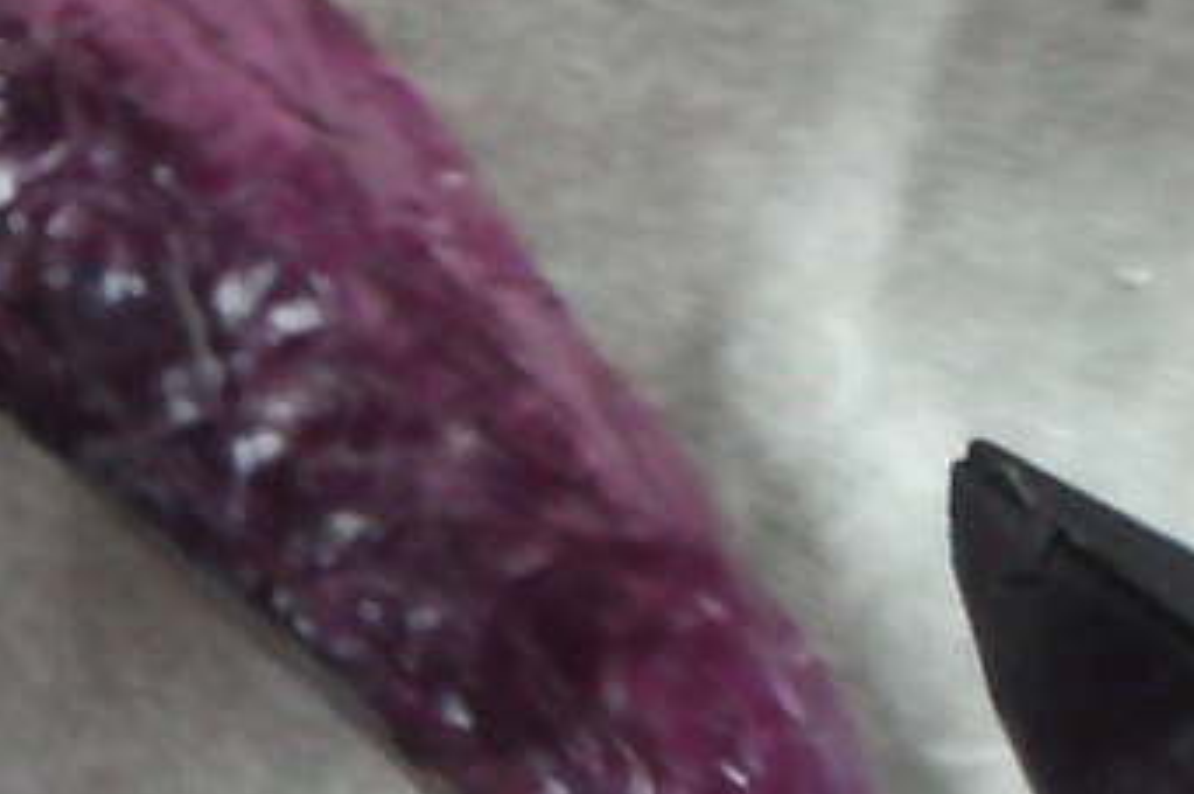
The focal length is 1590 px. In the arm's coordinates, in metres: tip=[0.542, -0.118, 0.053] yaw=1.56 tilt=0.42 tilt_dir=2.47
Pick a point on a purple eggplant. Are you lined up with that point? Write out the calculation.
Purple eggplant: at (8, 47)
Where the gripper would land: (467, 502)
Offset right in the picture ≈ -0.036 m
Offset up in the picture ≈ 0.038 m
Picture right, in the arm's axes = (cos(yaw), sin(yaw)) = (cos(1.56), sin(1.56)) = (0.011, 1.000)
Picture up, in the arm's axes = (-sin(yaw), cos(yaw)) = (-1.000, 0.011)
Move = offset right × picture right + offset up × picture up = -0.036 × (0.011, 1.000) + 0.038 × (-1.000, 0.011) = (-0.038, -0.036) m
New position = tip + move = (0.542, -0.118) + (-0.038, -0.036) = (0.504, -0.154) m
Length of the move = √((-0.038)² + (-0.036)²) = 0.052 m
Lined up (within 0.02 m)? 0.052 ≥ 0.02, so no
